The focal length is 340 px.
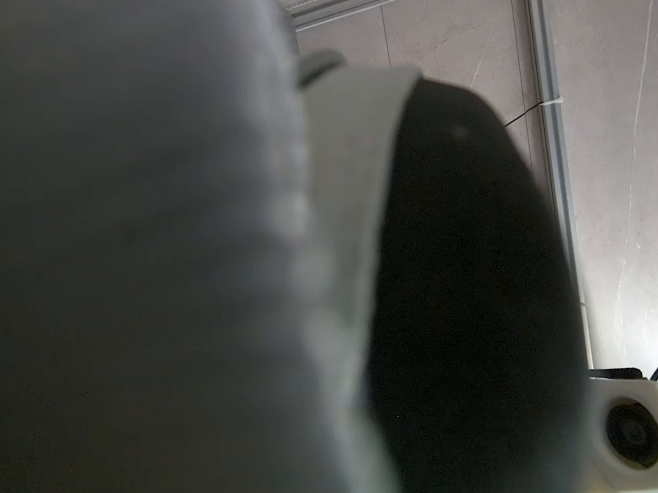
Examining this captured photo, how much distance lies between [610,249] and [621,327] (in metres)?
0.150

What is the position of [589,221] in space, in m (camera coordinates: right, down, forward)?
(0.514, -0.046, 0.615)

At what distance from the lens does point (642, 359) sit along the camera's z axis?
0.623 metres

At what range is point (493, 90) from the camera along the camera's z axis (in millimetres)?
639

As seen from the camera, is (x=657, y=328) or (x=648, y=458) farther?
(x=657, y=328)

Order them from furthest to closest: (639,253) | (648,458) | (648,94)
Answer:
(639,253) → (648,94) → (648,458)

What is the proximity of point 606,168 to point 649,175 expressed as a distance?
0.073 metres

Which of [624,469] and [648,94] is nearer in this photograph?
[624,469]

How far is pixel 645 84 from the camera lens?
1.802ft

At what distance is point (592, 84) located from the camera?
1.892 ft

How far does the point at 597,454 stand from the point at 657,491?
0.018m

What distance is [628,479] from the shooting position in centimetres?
11.0

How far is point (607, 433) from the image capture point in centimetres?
11.9

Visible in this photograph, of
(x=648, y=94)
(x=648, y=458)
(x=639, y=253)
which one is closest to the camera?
(x=648, y=458)

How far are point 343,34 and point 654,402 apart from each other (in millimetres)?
784

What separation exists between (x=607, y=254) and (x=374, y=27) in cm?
64.5

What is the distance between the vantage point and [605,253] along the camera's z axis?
0.615 meters

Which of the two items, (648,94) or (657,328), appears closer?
(648,94)

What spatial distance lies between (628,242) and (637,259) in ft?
0.120

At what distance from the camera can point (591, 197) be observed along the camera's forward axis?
60.7cm

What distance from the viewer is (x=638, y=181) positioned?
0.577m

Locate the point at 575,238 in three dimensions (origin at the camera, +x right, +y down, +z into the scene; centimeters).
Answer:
(49.2, -1.6, 62.6)

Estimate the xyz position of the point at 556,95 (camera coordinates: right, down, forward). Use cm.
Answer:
(42.8, -26.6, 58.2)
